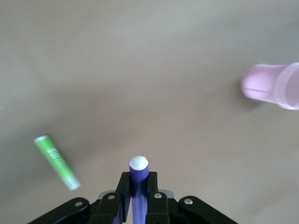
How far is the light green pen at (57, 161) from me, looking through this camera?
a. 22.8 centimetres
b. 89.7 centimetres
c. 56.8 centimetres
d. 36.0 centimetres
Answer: d. 36.0 centimetres
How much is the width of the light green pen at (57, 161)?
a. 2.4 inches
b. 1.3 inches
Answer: b. 1.3 inches
